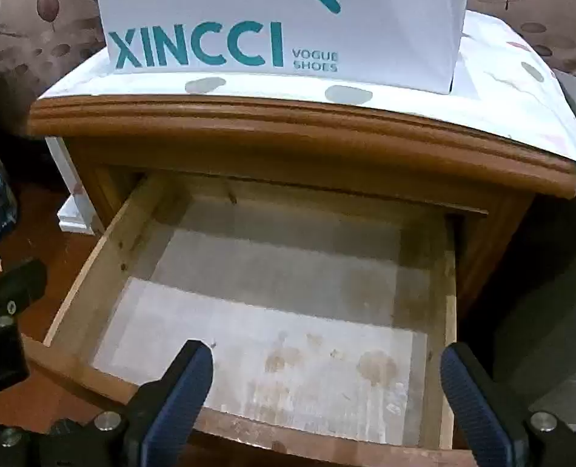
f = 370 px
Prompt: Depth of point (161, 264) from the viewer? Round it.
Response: 0.43 metres

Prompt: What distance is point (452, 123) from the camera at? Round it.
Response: 0.22 metres

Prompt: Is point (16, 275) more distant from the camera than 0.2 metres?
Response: No

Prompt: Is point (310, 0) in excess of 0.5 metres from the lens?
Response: No

